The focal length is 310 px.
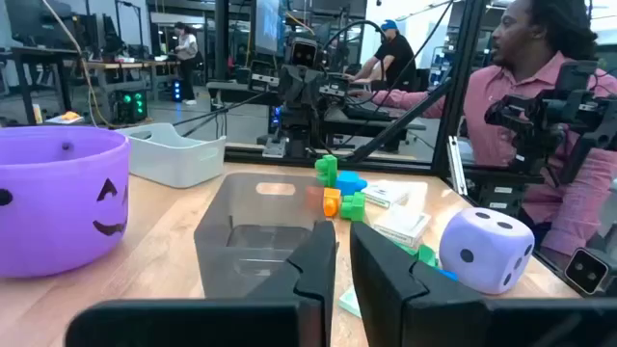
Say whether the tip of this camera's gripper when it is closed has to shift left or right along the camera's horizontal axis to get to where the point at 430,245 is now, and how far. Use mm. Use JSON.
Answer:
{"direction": "right", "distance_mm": 168}

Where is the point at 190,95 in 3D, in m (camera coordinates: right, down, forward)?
(-1.759, -1.180, 4.534)

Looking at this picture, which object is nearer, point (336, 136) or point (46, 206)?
point (46, 206)

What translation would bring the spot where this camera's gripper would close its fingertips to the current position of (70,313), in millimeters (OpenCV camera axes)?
(-237, 110, 182)

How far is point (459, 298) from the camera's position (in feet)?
0.18

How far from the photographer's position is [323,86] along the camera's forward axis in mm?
585

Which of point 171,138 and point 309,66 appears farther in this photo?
point 171,138

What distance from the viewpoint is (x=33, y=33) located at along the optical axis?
11.254 feet

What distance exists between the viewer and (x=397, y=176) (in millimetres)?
755

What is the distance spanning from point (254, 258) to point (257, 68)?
0.40 meters

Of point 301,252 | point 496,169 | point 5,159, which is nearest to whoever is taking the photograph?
point 301,252

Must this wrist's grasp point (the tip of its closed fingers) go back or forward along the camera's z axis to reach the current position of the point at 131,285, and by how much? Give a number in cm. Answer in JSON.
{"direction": "forward", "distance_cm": 22.3}

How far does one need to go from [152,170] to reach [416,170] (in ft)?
1.95

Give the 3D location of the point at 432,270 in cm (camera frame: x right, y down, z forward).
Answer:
(2.7, 2.1, 6.9)

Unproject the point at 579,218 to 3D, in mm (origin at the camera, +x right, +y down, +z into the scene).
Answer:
(622, 96, 715)

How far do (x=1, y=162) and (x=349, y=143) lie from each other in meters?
0.85

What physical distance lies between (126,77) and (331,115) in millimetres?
4296

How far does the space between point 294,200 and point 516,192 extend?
2.085ft

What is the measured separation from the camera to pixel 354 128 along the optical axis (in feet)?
3.52

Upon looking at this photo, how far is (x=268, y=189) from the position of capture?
0.47 m

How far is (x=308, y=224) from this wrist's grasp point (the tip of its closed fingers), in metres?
0.37

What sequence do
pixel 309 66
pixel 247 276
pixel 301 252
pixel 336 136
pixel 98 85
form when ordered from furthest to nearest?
pixel 98 85
pixel 336 136
pixel 309 66
pixel 247 276
pixel 301 252

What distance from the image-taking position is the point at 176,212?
496 mm

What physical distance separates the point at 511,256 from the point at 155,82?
508.8cm

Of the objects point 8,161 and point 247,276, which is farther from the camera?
point 8,161

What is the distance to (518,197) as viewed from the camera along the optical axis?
2.607 feet

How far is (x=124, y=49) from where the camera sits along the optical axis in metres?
4.20
